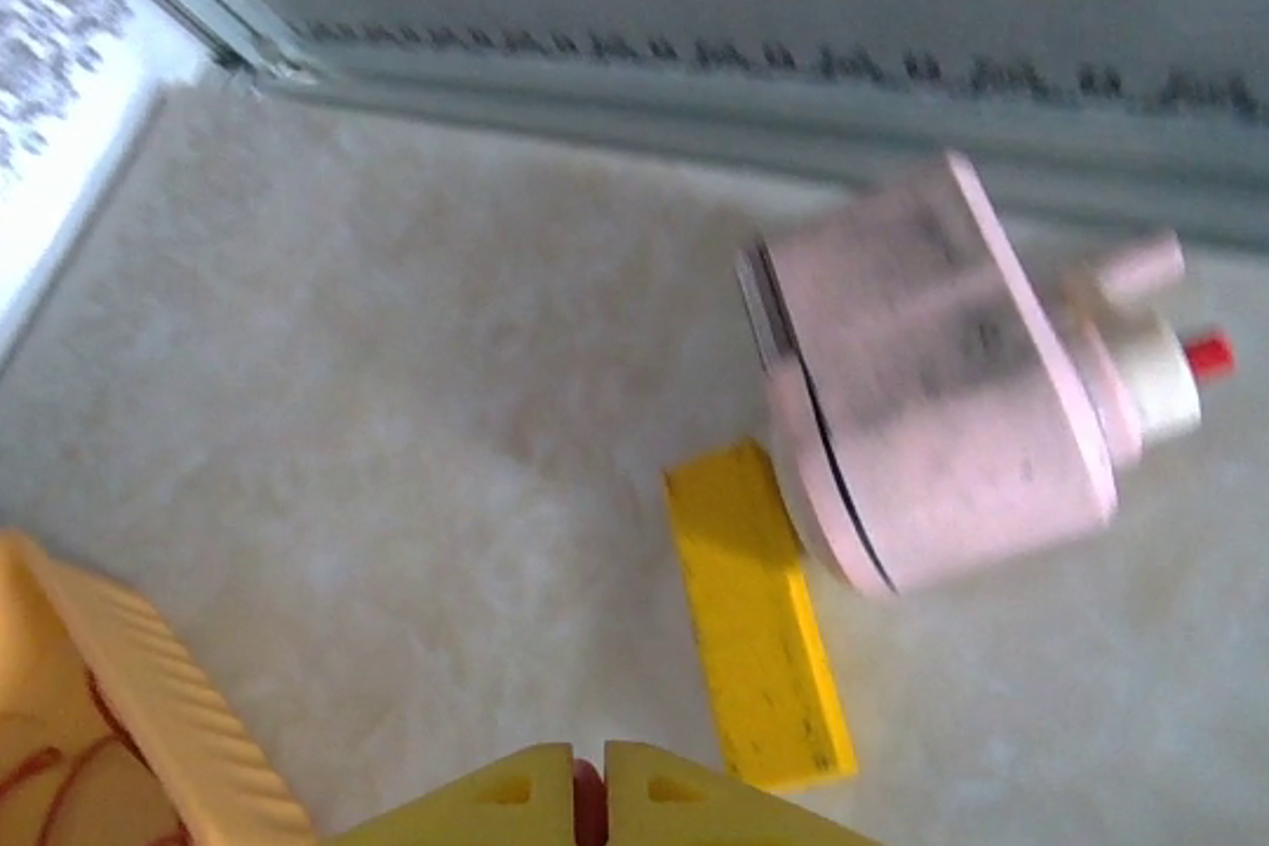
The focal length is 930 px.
- the yellow block located at x=779, y=717 longest dimension: 9.0cm
- width (the yellow block located at x=779, y=717): 3.1cm
- depth of the yellow block located at x=779, y=717: 22.4cm
